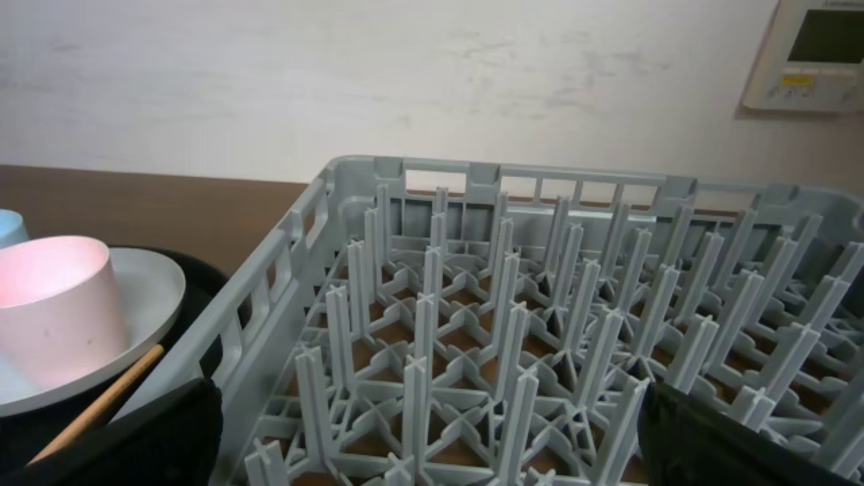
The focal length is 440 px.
**To drag the chopstick at pixel <100, 405> away from the centre of the photo, which way should it be pulled, left or right?**
left

**If the photo were flipped vertically, which side would the chopstick at pixel <100, 405> be on, left or right?**
left

